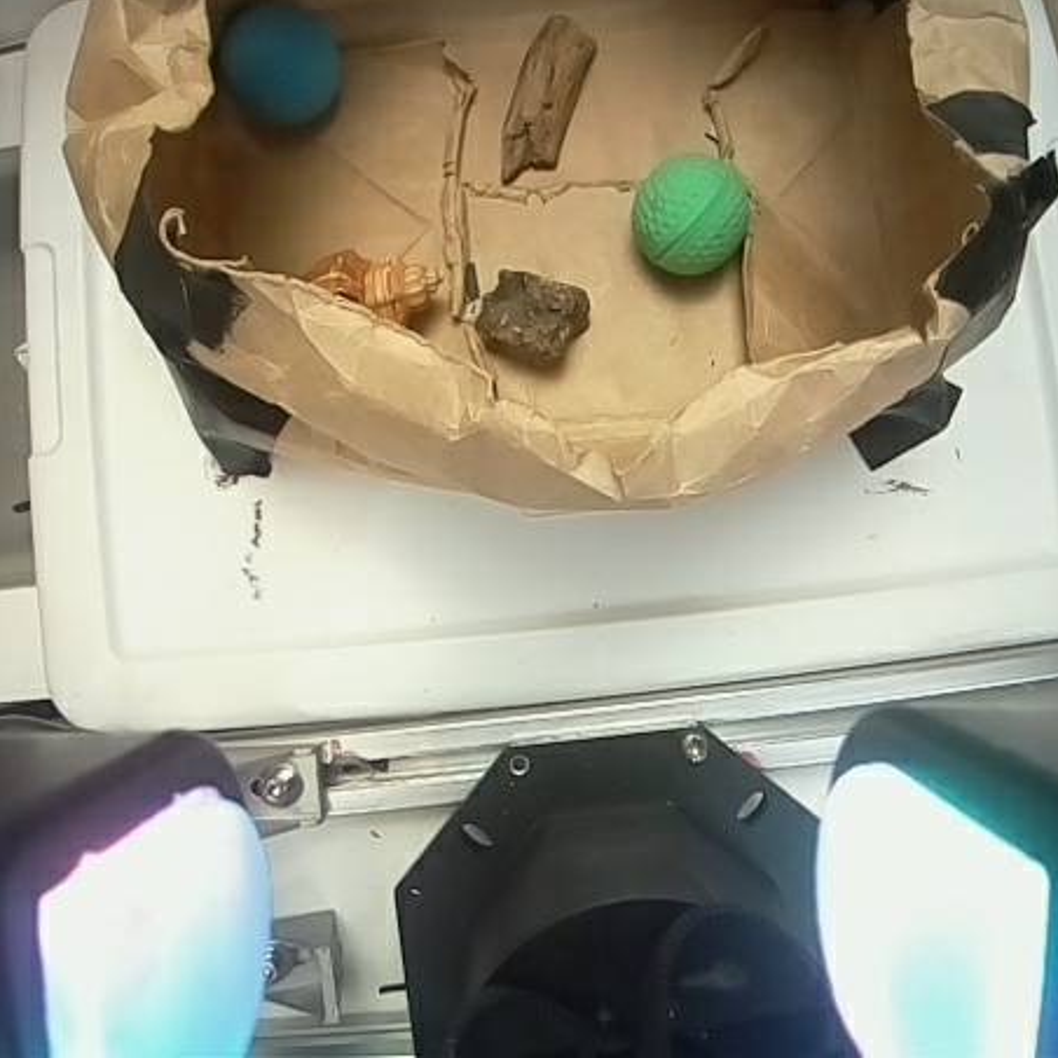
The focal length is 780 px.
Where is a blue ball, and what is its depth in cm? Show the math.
Pixel: (279, 64)
Edge pixels: (279, 3), (279, 125)
Span in pixels = 125 - 3 = 122 px
Physical span ≈ 4.1 cm
Distance from the camera = focal length × physical span / span in pixels = 780 × 4.1 / 122 = 26.2 cm
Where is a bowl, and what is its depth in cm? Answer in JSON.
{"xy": [579, 462], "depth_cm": 15.1}
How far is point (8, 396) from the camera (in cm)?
29.3
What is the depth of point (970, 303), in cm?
15.9
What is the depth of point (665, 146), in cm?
28.6
